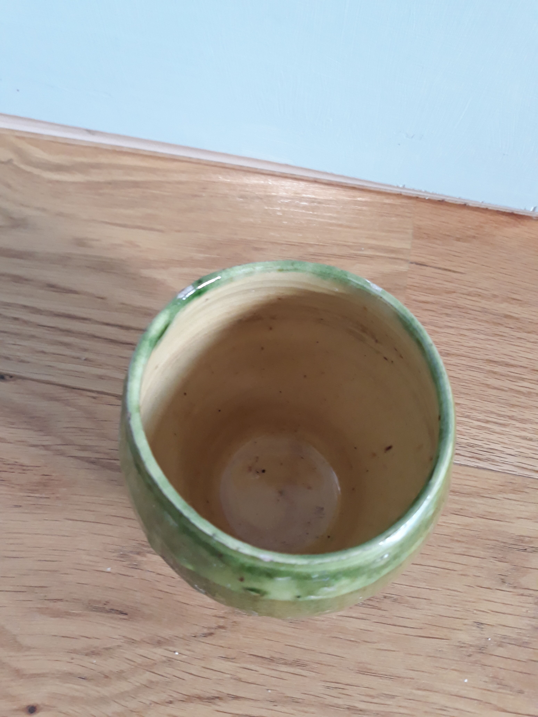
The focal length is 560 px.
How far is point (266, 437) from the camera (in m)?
0.166
